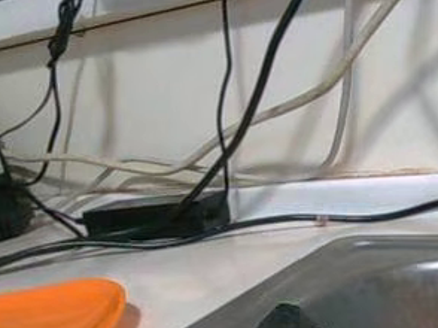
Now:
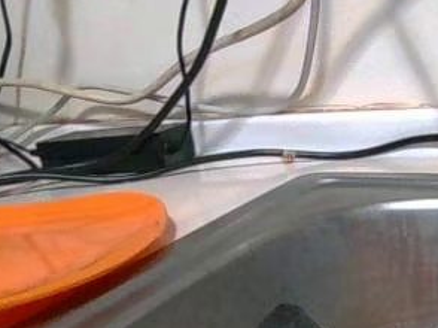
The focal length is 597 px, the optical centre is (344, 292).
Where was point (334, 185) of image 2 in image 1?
[370, 247]
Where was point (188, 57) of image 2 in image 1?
[227, 131]
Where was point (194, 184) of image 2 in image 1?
[231, 248]
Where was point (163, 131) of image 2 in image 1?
[202, 199]
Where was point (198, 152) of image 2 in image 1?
[234, 218]
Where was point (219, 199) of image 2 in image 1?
[260, 262]
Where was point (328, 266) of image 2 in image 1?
[367, 324]
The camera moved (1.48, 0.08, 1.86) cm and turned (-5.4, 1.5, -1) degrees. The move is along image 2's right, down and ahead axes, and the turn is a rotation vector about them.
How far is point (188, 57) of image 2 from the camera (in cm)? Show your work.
Match in image 1: (227, 131)
Lens distortion: small
Corrected for the turn = (227, 131) rotated by (5.4, -1.5, 1) degrees = (210, 66)
Parallax in x = 210 - 188 = 22 px
Pixels from centre = 210 - 344 = -134 px
Depth = (focal length * move right - pixels from centre * move ahead) / parallax = (597 * 1.48 - (-134) * 1.86) / 22 = (883.56 - (-249.24)) / 22 = 1132.8 / 22 = 51.5 cm
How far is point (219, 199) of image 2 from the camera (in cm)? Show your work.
Match in image 1: (260, 262)
Lens distortion: small
Corrected for the turn = (260, 262) rotated by (5.4, -1.5, 1) degrees = (244, 203)
Parallax in x = 244 - 219 = 25 px
Pixels from centre = 244 - 344 = -100 px
Depth = (focal length * move right - pixels from centre * move ahead) / parallax = (597 * 1.48 - (-100) * 1.86) / 25 = (883.56 - (-186)) / 25 = 1069.56 / 25 = 42.8 cm
